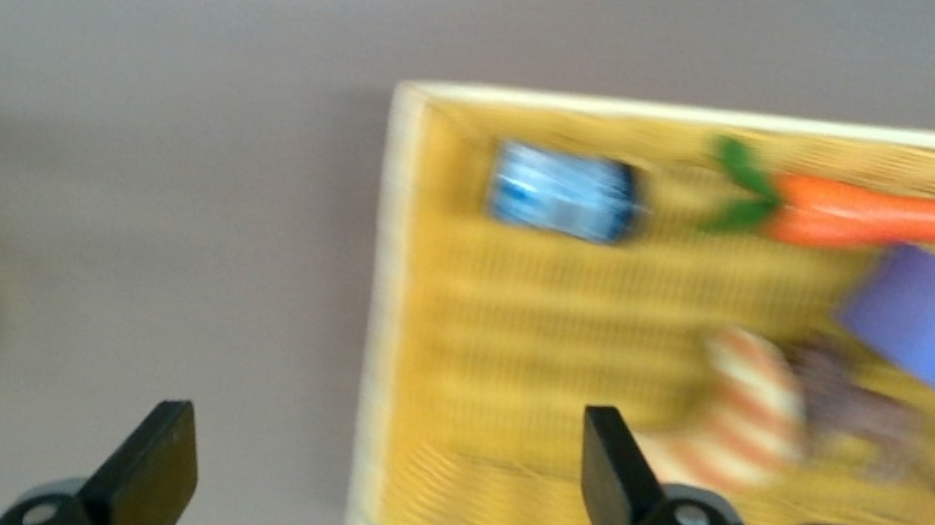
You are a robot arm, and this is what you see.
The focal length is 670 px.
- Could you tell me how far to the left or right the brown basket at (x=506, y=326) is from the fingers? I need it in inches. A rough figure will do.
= right 2
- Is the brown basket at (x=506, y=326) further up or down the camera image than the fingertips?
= up
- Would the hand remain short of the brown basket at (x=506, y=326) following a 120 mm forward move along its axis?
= yes
